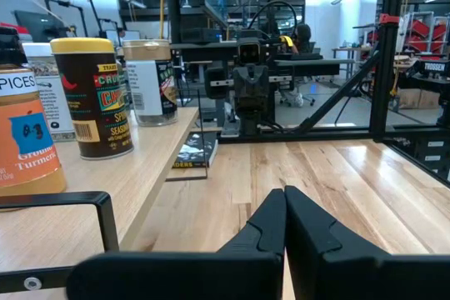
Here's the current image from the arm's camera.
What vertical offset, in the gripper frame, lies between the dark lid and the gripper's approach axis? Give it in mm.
up: 57 millimetres
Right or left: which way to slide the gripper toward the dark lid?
left
